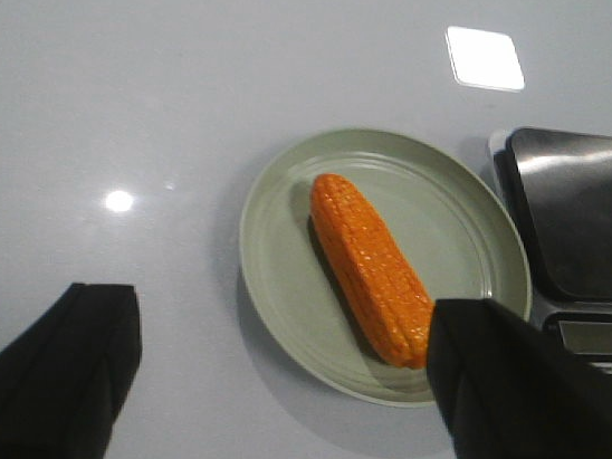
point column 514, row 214 camera depth (m): 0.400
viewer distance to point column 255, row 197 (m): 0.354
point column 346, row 197 range from camera (m): 0.351
which nearer point column 101, row 402 or point column 124, row 60: point column 101, row 402
closest to lens, point column 493, row 451 or point column 442, row 427: point column 493, row 451
distance between point column 514, row 214 and point column 255, row 197 (m): 0.189
